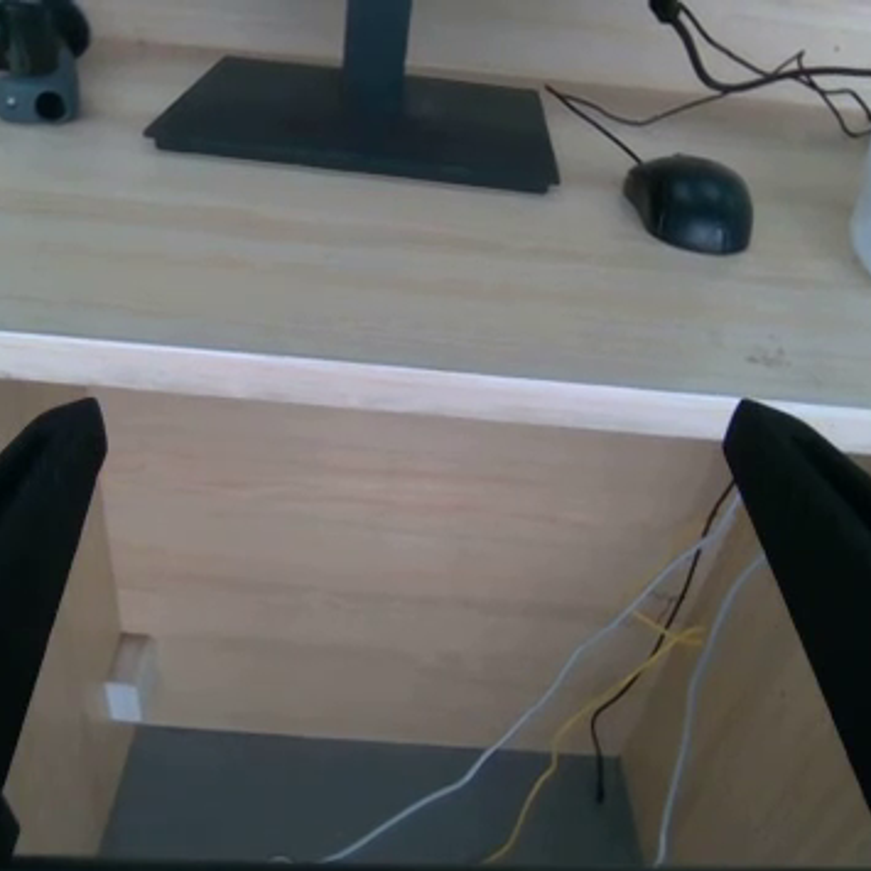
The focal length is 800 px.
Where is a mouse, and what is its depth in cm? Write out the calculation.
Location: (693, 202)
Opposite edges: (622, 189), (751, 215)
Size in the image = √((751 − 622)² + (215 − 189)²) = 132 px
Real size ≈ 6.7 cm
Distance = focal length × real size / size in the image = 800 × 6.7 / 132 = 40.6 cm
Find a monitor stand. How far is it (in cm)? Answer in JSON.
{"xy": [364, 123], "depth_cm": 45.8}
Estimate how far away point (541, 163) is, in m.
0.432
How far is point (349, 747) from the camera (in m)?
1.119
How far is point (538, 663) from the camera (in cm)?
103.4
